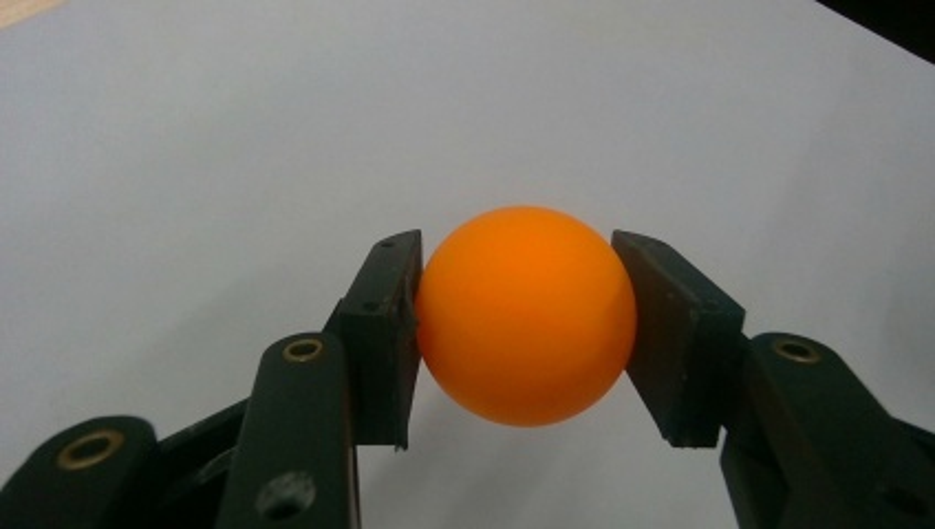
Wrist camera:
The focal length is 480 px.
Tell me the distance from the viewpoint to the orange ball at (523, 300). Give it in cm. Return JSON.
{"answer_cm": 8.2}

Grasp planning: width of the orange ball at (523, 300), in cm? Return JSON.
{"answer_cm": 4.1}

